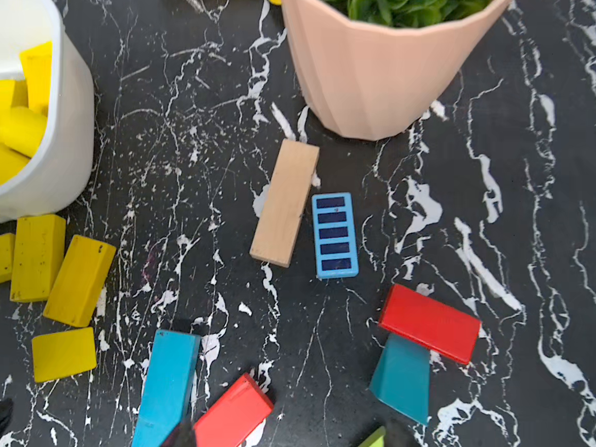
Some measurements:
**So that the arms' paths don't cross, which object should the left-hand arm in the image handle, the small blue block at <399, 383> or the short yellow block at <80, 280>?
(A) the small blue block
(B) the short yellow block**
B

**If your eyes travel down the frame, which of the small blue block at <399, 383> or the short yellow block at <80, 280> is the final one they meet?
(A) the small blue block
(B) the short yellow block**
A

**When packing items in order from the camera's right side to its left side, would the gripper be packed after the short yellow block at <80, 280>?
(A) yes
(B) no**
B

